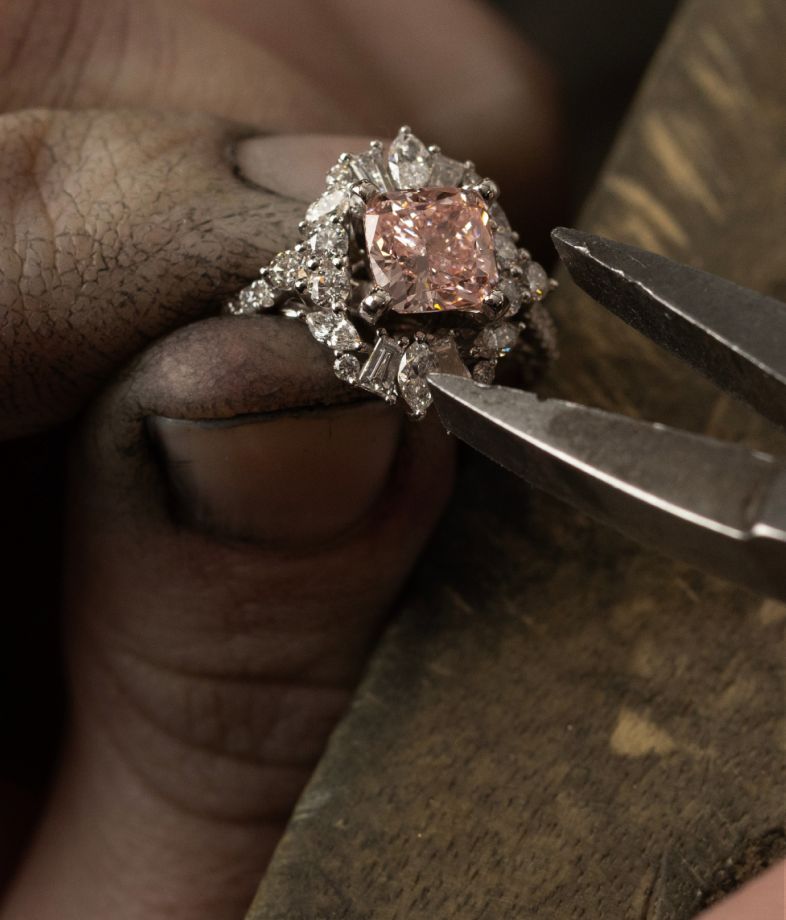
At what distance from the camera does the engagement ring appear?
A) 105 mm B) 188 mm
A) 105 mm

Give me the range from the camera to the cushion-cut pink gemstone.
A) 105 mm B) 203 mm
A) 105 mm

Depth of the white diamond at x=416, y=376 from the viewer?
A) 105 mm B) 59 mm
A) 105 mm

Between the surface at x=328, y=785 and the surface at x=776, y=472, which is further from where the shot was taken?
A) the surface at x=776, y=472 B) the surface at x=328, y=785
B) the surface at x=328, y=785

depth from camera for the surface at x=200, y=236
A) 199 mm B) 107 mm
B) 107 mm

Compute the depth of the surface at x=583, y=434 in camera coordinates.
A) 91 mm B) 20 mm C) 42 mm D) 9 mm
A) 91 mm

